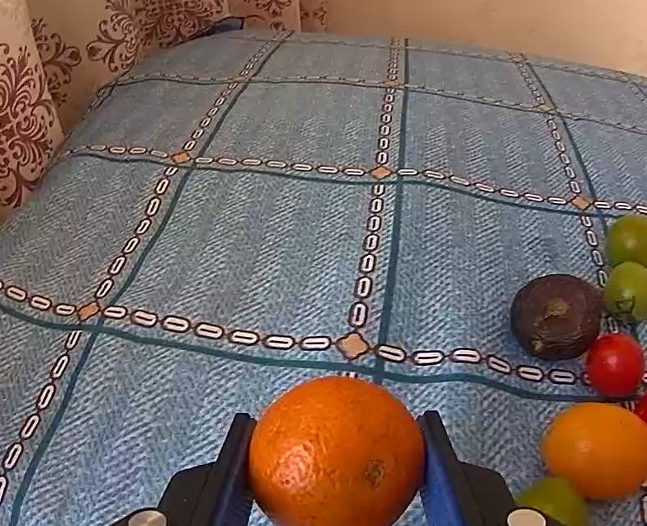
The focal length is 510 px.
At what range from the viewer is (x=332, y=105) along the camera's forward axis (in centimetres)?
36.4

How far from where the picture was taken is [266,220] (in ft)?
0.902

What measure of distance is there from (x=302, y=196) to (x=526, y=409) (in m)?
0.170

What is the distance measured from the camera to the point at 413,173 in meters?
0.300

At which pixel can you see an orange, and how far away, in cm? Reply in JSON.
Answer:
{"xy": [337, 461], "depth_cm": 9.1}

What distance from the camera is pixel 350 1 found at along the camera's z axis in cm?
106.2

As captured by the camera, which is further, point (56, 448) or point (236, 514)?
point (56, 448)

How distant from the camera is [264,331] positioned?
8.70 inches

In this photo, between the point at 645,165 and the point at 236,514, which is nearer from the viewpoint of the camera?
the point at 236,514

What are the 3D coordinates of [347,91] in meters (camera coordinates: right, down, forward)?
(0.018, -0.134, 0.381)

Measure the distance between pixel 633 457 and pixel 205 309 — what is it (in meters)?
0.188

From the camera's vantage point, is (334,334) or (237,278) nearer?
(334,334)

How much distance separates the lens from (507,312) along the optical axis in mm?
226

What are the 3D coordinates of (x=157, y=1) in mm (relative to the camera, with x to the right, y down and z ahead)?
(-203, -322, 539)

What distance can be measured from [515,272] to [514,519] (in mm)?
194

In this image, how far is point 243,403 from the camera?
0.194 meters

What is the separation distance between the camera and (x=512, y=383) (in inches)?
7.82

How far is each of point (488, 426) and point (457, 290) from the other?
72 millimetres
